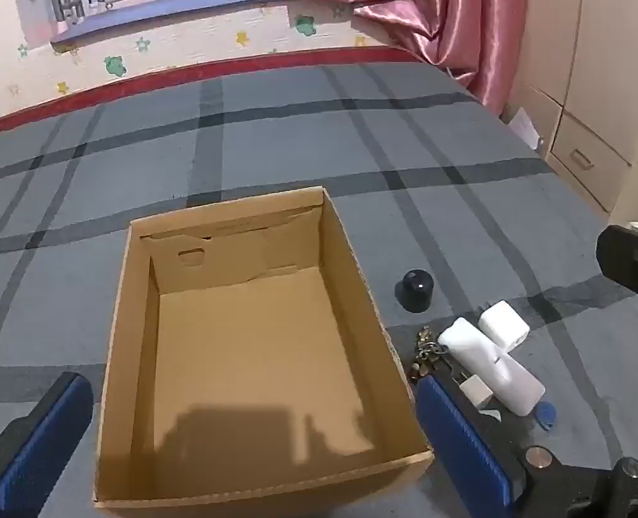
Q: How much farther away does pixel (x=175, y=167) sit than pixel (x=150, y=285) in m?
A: 0.244
